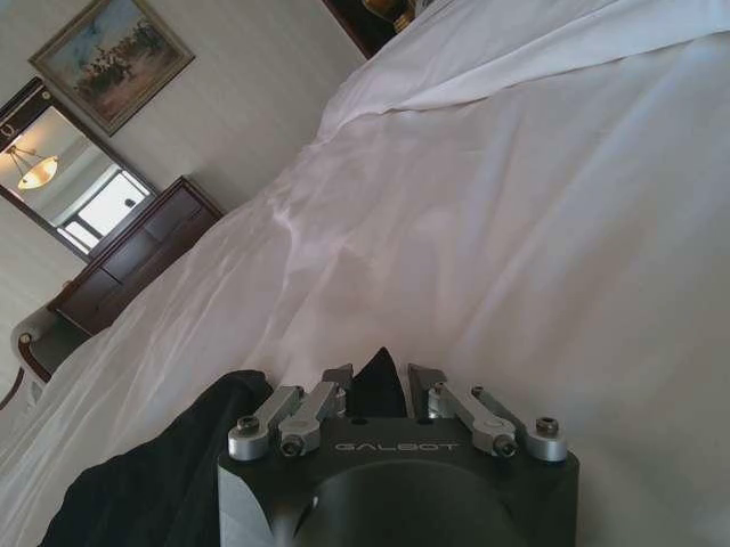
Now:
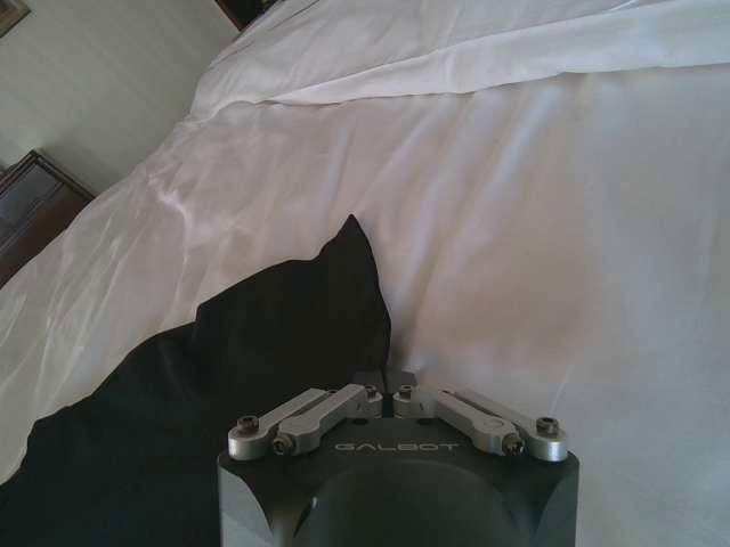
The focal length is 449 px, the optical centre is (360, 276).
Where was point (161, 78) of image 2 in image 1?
[296, 111]
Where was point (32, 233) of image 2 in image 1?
[173, 249]
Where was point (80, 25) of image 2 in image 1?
[232, 66]
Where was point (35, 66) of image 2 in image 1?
[193, 103]
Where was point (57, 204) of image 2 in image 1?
[196, 224]
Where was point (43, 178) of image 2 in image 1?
[188, 200]
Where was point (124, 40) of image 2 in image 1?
[267, 77]
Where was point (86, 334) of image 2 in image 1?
[172, 361]
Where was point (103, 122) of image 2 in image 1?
[242, 152]
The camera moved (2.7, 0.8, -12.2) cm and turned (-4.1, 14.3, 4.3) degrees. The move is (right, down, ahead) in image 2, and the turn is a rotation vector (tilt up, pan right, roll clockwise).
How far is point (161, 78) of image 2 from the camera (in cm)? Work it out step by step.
Same point in image 1: (296, 111)
Lens distortion: small
With the camera's turn undone = (296, 111) rotated by (4.1, -14.3, -4.3) degrees = (156, 69)
Shift in y = 69 - 78 = -9 px, too small to triangulate
Depth ≈ 304.1 cm
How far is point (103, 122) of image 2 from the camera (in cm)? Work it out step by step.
Same point in image 1: (242, 152)
Lens distortion: small
With the camera's turn undone = (242, 152) rotated by (4.1, -14.3, -4.3) degrees = (94, 116)
Shift in x = 94 - 103 = -9 px, too small to triangulate
Depth ≈ 294.4 cm
